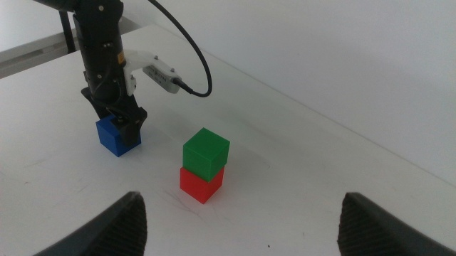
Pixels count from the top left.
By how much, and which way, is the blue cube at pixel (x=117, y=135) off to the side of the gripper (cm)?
18.6cm to the left.
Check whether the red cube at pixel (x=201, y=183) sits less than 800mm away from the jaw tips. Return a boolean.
True
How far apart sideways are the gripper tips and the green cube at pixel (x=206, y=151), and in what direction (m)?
0.035m to the left.
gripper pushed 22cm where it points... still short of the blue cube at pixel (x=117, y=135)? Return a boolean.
True
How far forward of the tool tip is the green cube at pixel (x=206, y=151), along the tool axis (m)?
0.307m.
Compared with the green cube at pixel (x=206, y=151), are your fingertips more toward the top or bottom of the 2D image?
Bottom.
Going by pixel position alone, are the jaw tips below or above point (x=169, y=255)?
Above.
